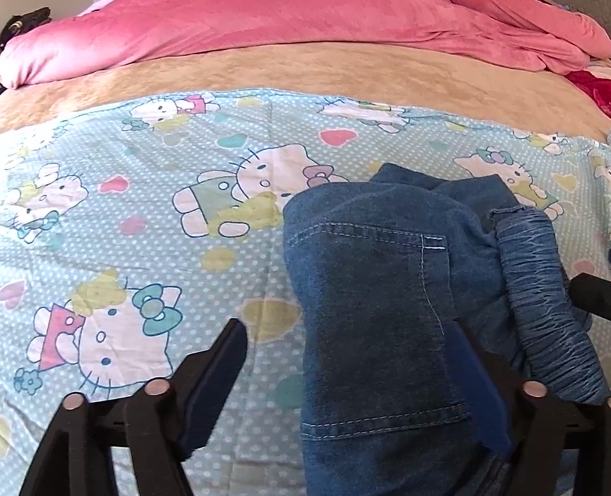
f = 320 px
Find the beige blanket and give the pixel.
column 345, row 69

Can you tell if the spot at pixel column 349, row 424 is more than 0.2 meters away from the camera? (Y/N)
N

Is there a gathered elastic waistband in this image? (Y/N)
Y

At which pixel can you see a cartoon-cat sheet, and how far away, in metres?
column 112, row 236, 0.210 meters

